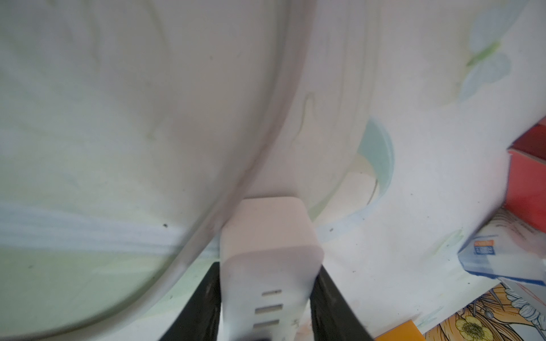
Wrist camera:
* **Gripper-view vertical move to the white power strip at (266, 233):** Up
